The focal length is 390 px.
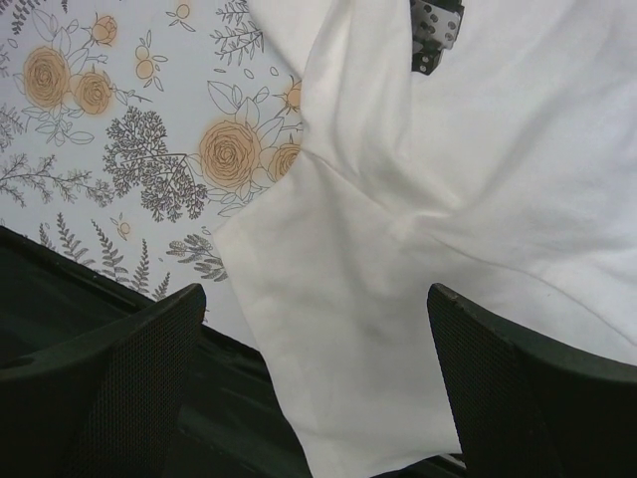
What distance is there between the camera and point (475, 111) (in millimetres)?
193

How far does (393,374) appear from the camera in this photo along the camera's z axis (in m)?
0.221

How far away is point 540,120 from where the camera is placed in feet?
0.610

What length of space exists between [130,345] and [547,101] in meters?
0.201

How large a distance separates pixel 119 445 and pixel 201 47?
0.708ft

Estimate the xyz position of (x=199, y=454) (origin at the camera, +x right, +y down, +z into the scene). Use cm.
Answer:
(-8.2, 14.4, 26.5)

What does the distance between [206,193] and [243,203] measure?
0.083 feet

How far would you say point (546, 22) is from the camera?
180mm

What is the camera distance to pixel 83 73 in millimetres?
253

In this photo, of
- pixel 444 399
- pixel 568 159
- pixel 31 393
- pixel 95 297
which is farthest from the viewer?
pixel 95 297

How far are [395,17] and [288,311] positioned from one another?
0.170 m

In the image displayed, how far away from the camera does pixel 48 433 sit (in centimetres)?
6.4

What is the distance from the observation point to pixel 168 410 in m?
0.114

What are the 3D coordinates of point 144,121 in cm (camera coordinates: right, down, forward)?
(-11.0, -7.7, 24.5)

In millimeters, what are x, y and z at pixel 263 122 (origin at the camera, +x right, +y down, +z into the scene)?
(-32, -69, 224)

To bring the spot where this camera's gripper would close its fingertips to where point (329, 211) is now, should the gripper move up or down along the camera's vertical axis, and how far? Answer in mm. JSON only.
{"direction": "up", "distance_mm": 37}

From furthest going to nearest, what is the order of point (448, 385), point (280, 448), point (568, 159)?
point (280, 448), point (568, 159), point (448, 385)

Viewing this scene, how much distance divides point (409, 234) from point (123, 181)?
0.186m

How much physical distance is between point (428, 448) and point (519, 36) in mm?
221

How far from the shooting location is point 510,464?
0.085 metres

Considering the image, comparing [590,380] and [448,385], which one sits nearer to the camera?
[590,380]

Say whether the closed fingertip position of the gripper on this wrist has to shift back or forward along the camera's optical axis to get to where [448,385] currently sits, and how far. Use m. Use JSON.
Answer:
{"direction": "back", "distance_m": 0.024}

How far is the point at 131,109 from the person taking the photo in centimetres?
24.7

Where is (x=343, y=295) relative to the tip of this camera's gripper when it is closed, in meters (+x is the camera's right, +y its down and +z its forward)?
(0.016, 0.010, 0.074)

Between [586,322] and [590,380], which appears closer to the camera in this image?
[590,380]

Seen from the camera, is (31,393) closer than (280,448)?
Yes

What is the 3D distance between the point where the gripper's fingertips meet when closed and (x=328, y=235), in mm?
76
